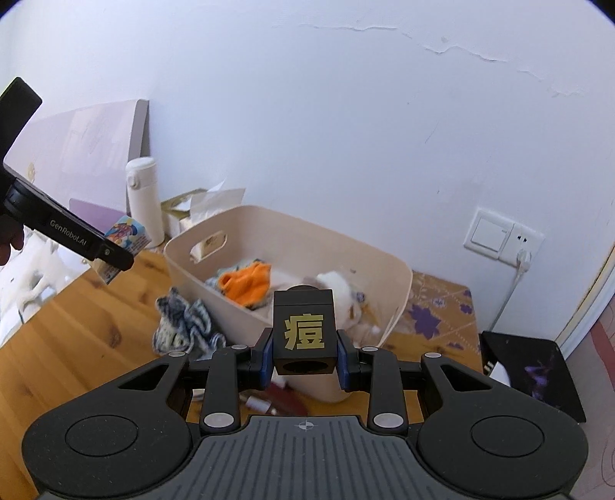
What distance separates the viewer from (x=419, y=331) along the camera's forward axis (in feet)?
1.42

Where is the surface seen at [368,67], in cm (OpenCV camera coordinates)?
(11.1, -35.1, 39.3)

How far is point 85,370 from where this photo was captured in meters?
0.29

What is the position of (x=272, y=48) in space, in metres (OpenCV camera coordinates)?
(-0.058, -0.418, 0.416)

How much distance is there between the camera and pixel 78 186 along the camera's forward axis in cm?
65.6

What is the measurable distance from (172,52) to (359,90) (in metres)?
0.43

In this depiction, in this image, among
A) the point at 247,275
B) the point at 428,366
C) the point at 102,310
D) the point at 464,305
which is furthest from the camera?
the point at 464,305

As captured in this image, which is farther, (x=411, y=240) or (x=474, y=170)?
(x=411, y=240)

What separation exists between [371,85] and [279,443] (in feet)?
1.70

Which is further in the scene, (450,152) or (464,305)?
(464,305)

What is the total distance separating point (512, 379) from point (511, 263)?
0.761 feet

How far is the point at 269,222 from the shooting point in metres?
0.46

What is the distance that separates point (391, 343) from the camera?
40.6 centimetres

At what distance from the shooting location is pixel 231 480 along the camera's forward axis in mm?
40

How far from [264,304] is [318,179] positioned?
0.31 metres

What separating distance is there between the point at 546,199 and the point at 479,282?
0.763 ft

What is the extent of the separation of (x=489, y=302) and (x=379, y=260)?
35.1 centimetres

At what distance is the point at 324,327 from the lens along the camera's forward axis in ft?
0.40

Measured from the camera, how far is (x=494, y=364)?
1.407 ft

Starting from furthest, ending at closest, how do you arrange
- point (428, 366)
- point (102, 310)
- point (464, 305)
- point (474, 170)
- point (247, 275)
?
point (464, 305) > point (474, 170) > point (102, 310) > point (247, 275) > point (428, 366)

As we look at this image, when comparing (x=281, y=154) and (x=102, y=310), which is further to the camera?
(x=281, y=154)

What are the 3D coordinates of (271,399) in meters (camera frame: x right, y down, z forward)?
(-0.034, 0.134, 0.284)

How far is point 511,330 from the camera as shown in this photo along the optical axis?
539mm
